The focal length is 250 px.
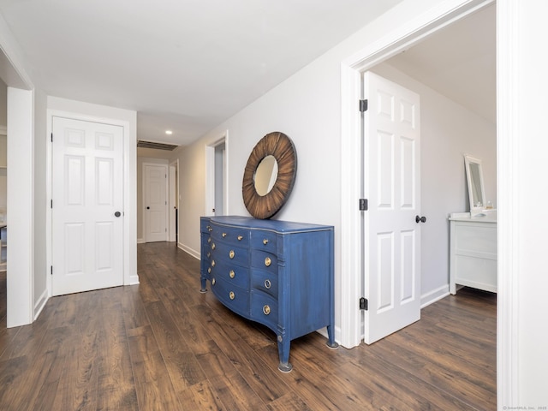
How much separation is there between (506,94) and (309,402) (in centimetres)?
173

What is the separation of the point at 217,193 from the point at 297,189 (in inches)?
101

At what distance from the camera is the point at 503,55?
3.55 feet

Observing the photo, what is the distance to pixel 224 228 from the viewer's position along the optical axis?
2.30 meters

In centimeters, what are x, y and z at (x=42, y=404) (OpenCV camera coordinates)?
(-120, 104, 131)

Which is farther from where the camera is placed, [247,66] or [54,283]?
[54,283]

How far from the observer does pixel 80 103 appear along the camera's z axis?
9.95 feet

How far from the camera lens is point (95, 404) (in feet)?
4.31

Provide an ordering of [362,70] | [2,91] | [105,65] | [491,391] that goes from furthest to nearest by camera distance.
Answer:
1. [2,91]
2. [105,65]
3. [362,70]
4. [491,391]

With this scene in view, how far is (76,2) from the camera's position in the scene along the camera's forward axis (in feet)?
4.91

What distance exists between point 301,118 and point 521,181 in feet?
5.29

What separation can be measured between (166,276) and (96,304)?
40.2 inches

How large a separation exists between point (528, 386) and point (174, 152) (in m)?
6.53

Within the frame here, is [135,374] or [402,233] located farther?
[402,233]

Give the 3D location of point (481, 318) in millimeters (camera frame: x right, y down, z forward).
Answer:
(1881, 1028, 2281)

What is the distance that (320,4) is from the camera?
1.53 m

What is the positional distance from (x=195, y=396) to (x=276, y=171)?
185cm

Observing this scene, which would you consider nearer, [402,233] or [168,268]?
[402,233]

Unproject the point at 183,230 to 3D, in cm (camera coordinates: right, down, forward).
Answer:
(-199, 56, 554)

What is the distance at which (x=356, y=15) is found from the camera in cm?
163

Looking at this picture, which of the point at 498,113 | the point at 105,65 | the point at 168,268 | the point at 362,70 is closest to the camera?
the point at 498,113

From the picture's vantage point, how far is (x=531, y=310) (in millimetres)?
1025

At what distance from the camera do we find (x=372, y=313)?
1.90m
